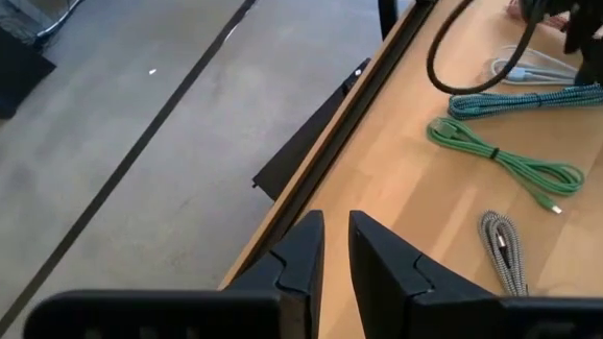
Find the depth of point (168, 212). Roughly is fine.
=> Roughly 150 centimetres from the viewpoint.
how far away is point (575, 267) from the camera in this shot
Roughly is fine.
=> Around 32 centimetres.
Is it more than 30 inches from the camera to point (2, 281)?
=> Yes
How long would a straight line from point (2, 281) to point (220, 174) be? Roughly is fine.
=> Best guess: 122 centimetres.
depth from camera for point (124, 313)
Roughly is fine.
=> Somewhere near 4 centimetres.
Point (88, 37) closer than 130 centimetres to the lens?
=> No
